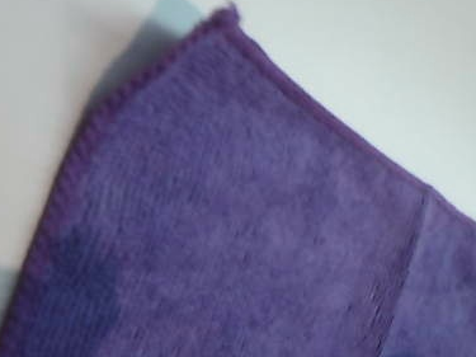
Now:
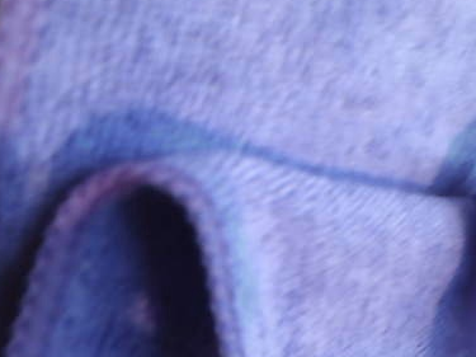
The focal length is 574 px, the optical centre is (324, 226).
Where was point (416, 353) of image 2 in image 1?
out of view
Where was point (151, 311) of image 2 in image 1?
out of view
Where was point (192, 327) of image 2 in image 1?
out of view
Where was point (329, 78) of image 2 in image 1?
out of view
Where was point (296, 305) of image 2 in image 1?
out of view
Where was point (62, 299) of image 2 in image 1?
out of view
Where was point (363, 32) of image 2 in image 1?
[239, 338]
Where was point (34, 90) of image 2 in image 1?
out of view
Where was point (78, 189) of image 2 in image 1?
out of view
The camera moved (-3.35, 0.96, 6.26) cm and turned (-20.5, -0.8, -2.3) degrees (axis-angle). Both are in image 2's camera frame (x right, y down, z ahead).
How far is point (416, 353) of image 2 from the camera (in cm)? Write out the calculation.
Same point in image 1: out of view, so can't triangulate
Depth ~ 14.9 cm
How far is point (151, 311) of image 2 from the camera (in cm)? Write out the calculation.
Same point in image 1: out of view, so can't triangulate
Depth ~ 9.6 cm
